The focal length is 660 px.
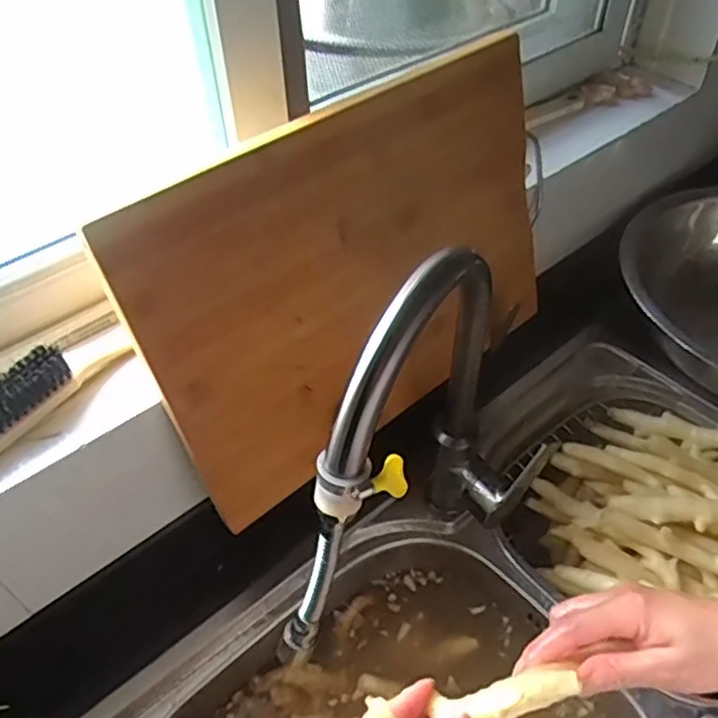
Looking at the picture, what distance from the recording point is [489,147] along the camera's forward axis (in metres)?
0.592

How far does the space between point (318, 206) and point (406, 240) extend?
4.24 inches

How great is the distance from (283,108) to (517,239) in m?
0.261

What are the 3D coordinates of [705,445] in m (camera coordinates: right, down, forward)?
(0.389, 0.098, 0.739)

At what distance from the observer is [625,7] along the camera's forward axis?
761 millimetres

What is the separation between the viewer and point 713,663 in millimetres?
371

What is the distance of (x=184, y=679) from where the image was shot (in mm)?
581

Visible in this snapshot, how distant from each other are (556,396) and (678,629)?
0.476 meters

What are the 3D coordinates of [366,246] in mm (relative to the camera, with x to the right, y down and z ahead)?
(6, -92, 544)

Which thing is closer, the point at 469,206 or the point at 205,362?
the point at 205,362

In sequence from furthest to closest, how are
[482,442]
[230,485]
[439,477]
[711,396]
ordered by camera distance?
[482,442]
[711,396]
[439,477]
[230,485]

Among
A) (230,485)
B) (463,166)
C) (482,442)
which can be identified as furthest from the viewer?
(482,442)

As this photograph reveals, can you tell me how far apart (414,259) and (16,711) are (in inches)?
20.57

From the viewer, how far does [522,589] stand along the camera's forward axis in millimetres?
629

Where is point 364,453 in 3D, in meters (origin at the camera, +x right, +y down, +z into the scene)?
(0.003, 0.054, 0.372)

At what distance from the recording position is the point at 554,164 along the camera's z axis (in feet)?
2.791

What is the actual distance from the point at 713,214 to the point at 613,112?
21.8 cm

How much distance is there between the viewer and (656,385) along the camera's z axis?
79.0cm

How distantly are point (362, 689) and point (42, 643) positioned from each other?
299 mm

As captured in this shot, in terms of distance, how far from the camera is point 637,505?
63.4 centimetres

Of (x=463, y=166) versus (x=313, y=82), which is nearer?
(x=463, y=166)

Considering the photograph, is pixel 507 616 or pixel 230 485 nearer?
pixel 230 485

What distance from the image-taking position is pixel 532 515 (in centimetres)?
73.7
